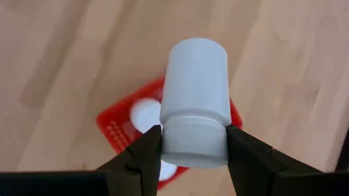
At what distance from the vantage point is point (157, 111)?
0.200 m

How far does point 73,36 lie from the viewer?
241 mm

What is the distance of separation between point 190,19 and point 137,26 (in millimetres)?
81

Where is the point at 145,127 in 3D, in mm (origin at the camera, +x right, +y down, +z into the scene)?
(-30, 31, 196)

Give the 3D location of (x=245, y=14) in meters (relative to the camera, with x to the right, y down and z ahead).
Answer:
(0.119, -0.139, 0.318)

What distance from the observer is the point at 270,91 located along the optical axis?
33.6 centimetres

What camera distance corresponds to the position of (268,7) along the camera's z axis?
33.1cm

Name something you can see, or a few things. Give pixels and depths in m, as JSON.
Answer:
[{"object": "basket", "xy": [116, 131], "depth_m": 0.216}, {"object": "bottle", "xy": [194, 102], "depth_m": 0.093}]

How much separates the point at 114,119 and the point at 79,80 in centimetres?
7.9

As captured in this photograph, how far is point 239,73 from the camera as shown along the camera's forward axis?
0.316m

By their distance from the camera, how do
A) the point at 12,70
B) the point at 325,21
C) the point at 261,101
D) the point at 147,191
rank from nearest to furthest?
1. the point at 147,191
2. the point at 12,70
3. the point at 261,101
4. the point at 325,21

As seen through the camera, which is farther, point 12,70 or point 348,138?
point 348,138

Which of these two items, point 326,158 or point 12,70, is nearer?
point 12,70

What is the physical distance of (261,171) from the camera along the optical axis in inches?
2.53

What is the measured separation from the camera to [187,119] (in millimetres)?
89

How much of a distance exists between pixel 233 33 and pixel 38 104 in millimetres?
297

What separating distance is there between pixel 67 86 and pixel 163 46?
13.9 cm

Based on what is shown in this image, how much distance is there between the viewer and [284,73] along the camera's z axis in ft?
1.131
